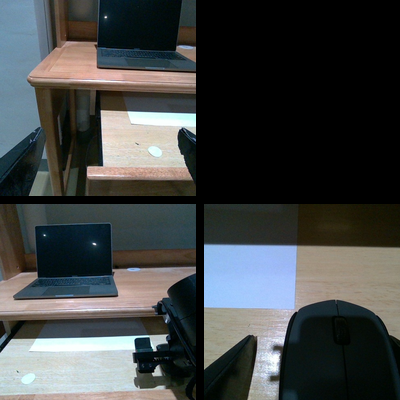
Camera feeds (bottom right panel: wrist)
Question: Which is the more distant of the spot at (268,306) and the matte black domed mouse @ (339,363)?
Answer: the spot at (268,306)

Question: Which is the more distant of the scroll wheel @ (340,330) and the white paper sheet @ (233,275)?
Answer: the white paper sheet

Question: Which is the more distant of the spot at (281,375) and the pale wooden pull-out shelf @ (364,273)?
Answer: the pale wooden pull-out shelf @ (364,273)

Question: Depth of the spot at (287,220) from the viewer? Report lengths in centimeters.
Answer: 14.3 centimeters

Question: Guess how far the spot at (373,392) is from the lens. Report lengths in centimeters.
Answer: 7.3 centimeters

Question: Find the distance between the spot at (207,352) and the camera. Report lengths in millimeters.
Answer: 106 millimeters

